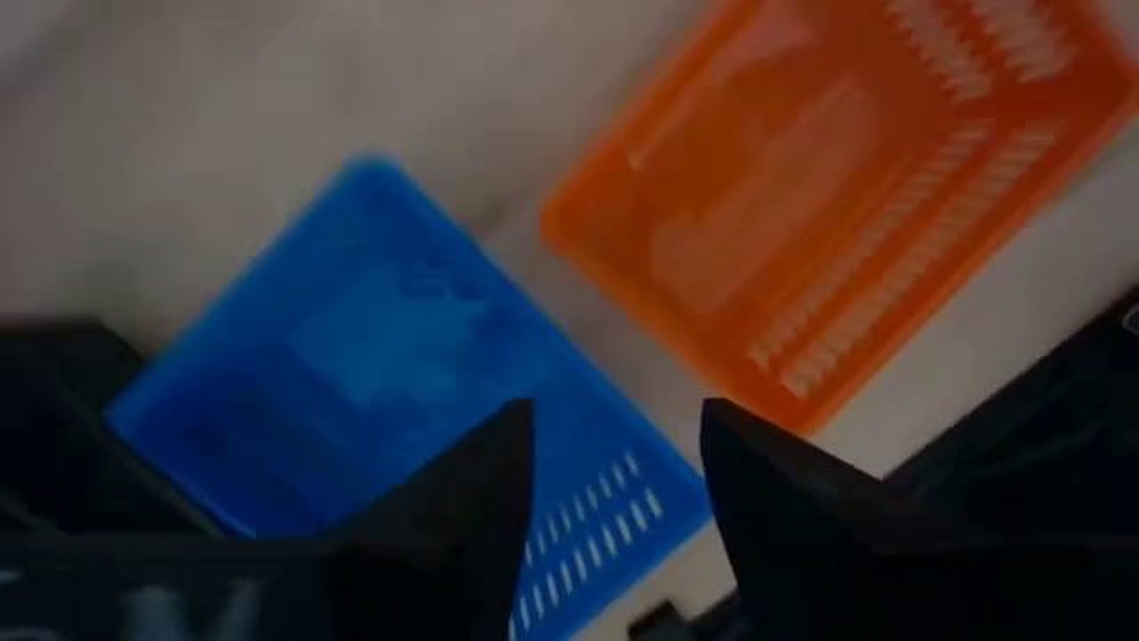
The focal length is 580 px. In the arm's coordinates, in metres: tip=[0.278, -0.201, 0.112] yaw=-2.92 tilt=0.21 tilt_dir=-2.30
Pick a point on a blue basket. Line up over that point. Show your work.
Blue basket: pixel (392, 394)
Where the gripper would land: (573, 343)
Error right in the image ≈ -0.062 m
Error up in the image ≈ -0.033 m
Image right, in the arm's axes = (cos(yaw), sin(yaw)) = (cos(-2.92), sin(-2.92)) = (-0.976, -0.220)
Image up, in the arm's axes = (-sin(yaw), cos(yaw)) = (0.220, -0.976)
Move = error right × image right + error up × image up = -0.062 × (-0.976, -0.220) + (-0.033) × (0.220, -0.976) = (0.053, 0.046) m
Goal = tip + move = (0.278, -0.201) + (0.053, 0.046) = (0.331, -0.155) m
Distance to move = √(0.053² + 0.046²) = 0.070 m
Lined up already (within 0.02 m)? 0.070 ≥ 0.02, so no
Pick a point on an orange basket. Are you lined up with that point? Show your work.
Orange basket: pixel (856, 196)
Where the gripper would land: (573, 343)
Error right in the image ≈ 0.121 m
Error up in the image ≈ 0.041 m
Image right, in the arm's axes = (cos(yaw), sin(yaw)) = (cos(-2.92), sin(-2.92)) = (-0.976, -0.220)
Image up, in the arm's axes = (-sin(yaw), cos(yaw)) = (0.220, -0.976)
Move = error right × image right + error up × image up = 0.121 × (-0.976, -0.220) + 0.041 × (0.220, -0.976) = (-0.109, -0.067) m
Goal = tip + move = (0.278, -0.201) + (-0.109, -0.067) = (0.169, -0.268) m
Distance to move = √((-0.109)² + (-0.067)²) = 0.128 m
Lined up (within 0.02 m)? 0.128 ≥ 0.02, so no
